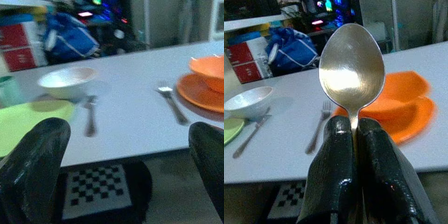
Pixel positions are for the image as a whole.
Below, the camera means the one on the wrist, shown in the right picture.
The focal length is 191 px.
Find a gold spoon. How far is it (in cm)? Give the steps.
Pixel: (352, 75)
Endpoints: (334, 102), (384, 79)
Size in the image = √((384 − 334)² + (102 − 79)²) = 55 px
Actual size ≈ 3.5 cm
Distance from the camera = focal length × actual size ÷ size in the image = 191 × 3.5 ÷ 55 = 12.2 cm
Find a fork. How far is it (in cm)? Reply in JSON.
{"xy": [317, 128], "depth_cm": 42.2}
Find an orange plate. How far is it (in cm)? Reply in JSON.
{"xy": [417, 121], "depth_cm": 33.4}
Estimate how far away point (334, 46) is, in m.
0.124
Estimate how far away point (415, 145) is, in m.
0.297
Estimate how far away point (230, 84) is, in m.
0.991
